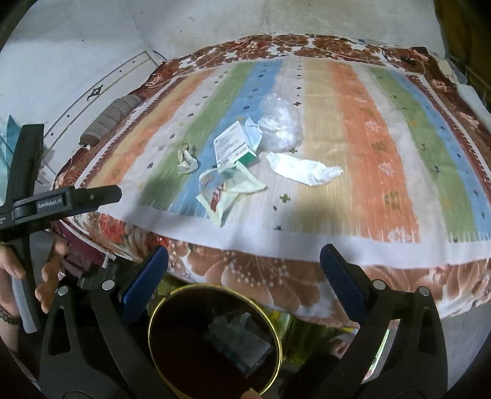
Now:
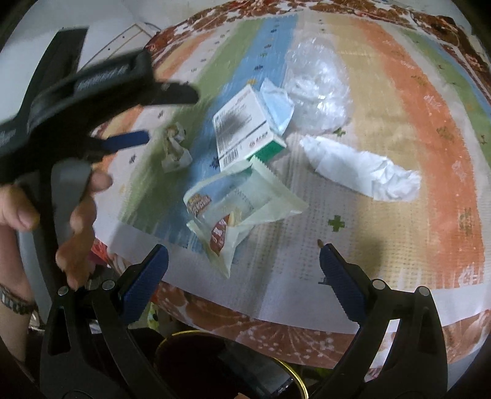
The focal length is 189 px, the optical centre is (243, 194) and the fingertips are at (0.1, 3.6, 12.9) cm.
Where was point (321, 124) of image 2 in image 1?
[278, 144]
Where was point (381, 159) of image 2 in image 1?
[316, 163]
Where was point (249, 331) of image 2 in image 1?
[231, 265]
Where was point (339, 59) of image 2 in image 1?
[292, 105]
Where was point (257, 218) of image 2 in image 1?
[237, 189]
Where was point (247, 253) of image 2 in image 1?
[231, 214]
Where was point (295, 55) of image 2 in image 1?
[264, 104]
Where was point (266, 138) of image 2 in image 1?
[244, 151]
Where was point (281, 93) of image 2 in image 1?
[256, 126]
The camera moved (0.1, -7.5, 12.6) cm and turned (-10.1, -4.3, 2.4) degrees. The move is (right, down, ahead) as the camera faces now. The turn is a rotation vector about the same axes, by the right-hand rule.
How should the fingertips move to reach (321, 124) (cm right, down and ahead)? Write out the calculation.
Match in image 1: (278, 144)
Lens distortion: too large to triangulate
Depth ≈ 18.1 cm
Right of the camera ≈ 8.4 cm
Down from the camera ≈ -7.4 cm
Offset = (right, down, depth) - fingertips = (8.4, -7.4, 18.1) - (0.1, 3.6, 12.9) = (8.3, -11.0, 5.2) cm
If I closed now, would that point be between the fingertips? no
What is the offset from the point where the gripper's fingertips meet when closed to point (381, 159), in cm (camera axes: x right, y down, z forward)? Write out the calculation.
Match in image 1: (316, 163)
Lens distortion: too large to triangulate
Depth ≈ 15.1 cm
Right of the camera ≈ 14.0 cm
Down from the camera ≈ -3.5 cm
Offset = (right, down, depth) - fingertips = (14.0, -3.5, 15.1) - (0.1, 3.6, 12.9) = (13.9, -7.1, 2.2) cm
If I closed now, would that point be between the fingertips? no
